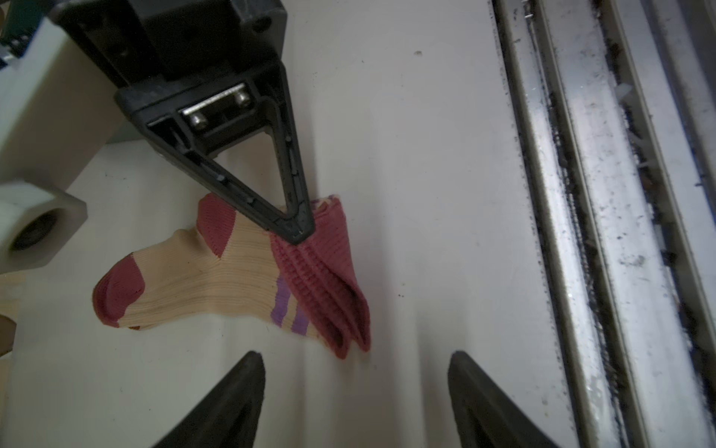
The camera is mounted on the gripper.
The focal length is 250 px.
Prompt: If I tell someone to run a cable straight from the camera to one object, which needs more cable, the metal rail @ (580, 232) or the sock @ (217, 282)?
Response: the sock

Prompt: Would moving the sock @ (217, 282) rightward in the camera view bring it horizontally closer to the metal rail @ (580, 232)?
Response: yes

Prompt: A stop to keep the sock @ (217, 282) from being dragged toward the gripper should go on which side of the sock @ (217, 282), left or right, in the camera's view?
Response: right

Prompt: From the wrist camera's view, on which side of the gripper, left or right, could another object sit while sharing the metal rail @ (580, 232)'s side?
Response: right

